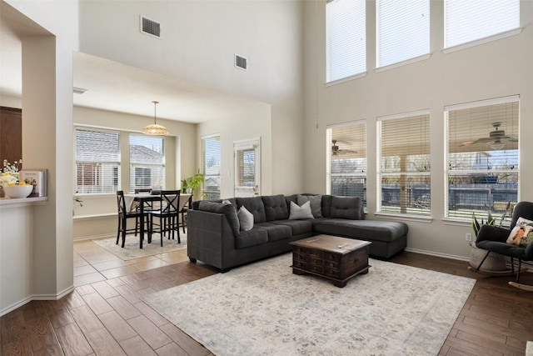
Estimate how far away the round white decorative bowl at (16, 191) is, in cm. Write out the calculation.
Opposite edges: (4, 191), (32, 190)
True span ≈ 28.0 cm
Span in pixels = sqrt((32 - 4)^2 + (191 - 190)^2) = 28 px
Focal length ≈ 290 px
Distance = focal length * true span / span in pixels = 290 * 28.0 / 28 = 290.0 cm
